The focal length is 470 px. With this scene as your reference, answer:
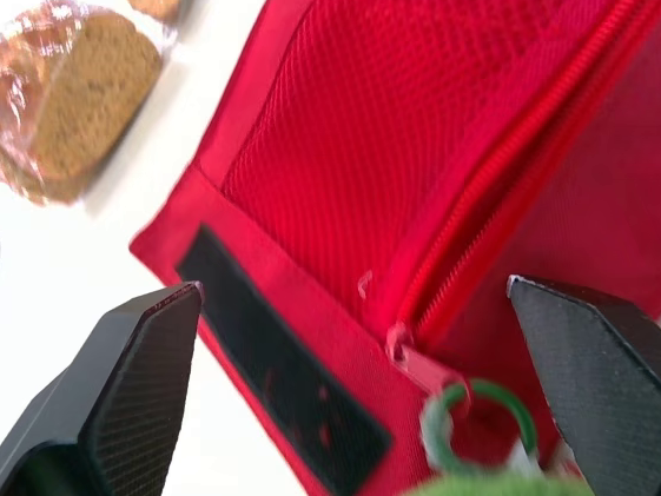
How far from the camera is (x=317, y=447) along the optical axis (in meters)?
0.126

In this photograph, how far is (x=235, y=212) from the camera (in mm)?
177

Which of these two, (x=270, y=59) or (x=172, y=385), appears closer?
(x=172, y=385)

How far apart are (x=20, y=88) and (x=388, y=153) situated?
0.214m

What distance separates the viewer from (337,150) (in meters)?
0.146

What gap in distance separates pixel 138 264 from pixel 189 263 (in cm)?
4.6

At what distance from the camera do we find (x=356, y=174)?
139 mm

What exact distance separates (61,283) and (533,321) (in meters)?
0.263

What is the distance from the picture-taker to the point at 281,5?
0.604ft

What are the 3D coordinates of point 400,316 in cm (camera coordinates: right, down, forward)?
(1.6, 1.6, 10.8)

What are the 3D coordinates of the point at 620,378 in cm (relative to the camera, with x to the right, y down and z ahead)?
(4.1, 1.9, 6.7)

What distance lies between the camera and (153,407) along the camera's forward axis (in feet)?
0.234

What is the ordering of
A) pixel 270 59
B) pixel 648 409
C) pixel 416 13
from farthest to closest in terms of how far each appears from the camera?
pixel 270 59
pixel 416 13
pixel 648 409

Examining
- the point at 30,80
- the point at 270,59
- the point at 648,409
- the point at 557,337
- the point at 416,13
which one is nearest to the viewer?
the point at 648,409

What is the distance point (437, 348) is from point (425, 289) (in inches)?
0.53

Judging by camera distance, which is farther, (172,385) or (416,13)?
(416,13)

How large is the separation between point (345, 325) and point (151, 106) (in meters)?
0.203

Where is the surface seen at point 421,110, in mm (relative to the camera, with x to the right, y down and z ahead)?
(24, -37, 126)

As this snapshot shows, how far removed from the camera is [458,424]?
0.093 meters

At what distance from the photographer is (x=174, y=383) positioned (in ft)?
0.268

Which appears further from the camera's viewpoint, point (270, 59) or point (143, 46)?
point (143, 46)

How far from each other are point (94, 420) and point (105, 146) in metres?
0.247

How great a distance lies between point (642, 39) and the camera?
0.296 ft
